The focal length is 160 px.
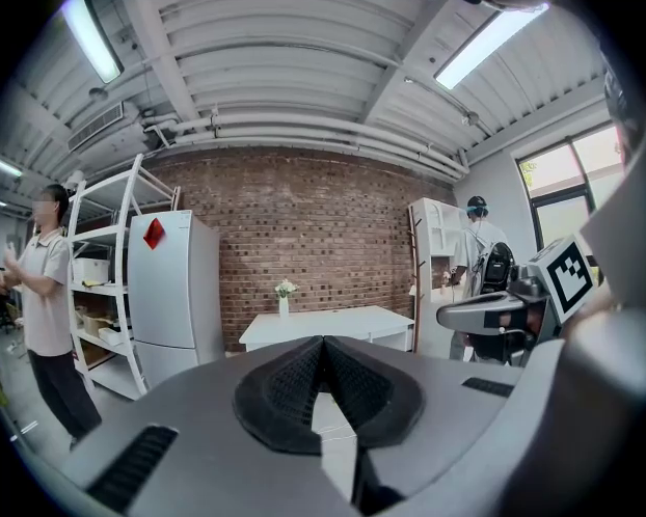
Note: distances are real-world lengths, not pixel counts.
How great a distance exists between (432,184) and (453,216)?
0.73 meters

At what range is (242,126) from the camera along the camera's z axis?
1.27m

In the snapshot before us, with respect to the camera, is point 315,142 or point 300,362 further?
point 315,142

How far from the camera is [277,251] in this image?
1.47 meters

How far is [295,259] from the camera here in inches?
59.17

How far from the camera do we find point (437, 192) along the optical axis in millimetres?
2071

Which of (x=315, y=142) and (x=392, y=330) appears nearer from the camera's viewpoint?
(x=392, y=330)

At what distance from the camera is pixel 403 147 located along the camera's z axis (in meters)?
1.60

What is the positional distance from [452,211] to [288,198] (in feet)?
6.79

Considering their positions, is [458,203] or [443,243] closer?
[443,243]

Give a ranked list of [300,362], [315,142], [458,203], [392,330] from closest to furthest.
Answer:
[300,362]
[392,330]
[315,142]
[458,203]

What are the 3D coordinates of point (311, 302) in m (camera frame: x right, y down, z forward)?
(-0.118, 0.433, 1.503)

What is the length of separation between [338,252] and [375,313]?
69.5cm

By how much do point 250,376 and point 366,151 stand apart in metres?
2.14

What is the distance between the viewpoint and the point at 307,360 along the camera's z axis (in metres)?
0.09

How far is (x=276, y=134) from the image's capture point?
133.6 cm

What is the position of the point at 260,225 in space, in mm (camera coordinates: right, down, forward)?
(-610, -319, 1453)

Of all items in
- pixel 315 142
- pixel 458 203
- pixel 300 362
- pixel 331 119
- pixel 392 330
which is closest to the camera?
pixel 300 362

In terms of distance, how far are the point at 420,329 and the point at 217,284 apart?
6.745 ft

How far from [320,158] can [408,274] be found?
1749mm

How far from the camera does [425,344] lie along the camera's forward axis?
1.34m

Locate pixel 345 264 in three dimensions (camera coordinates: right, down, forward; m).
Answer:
(0.231, 0.059, 1.608)

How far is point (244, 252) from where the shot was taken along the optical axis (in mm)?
1404
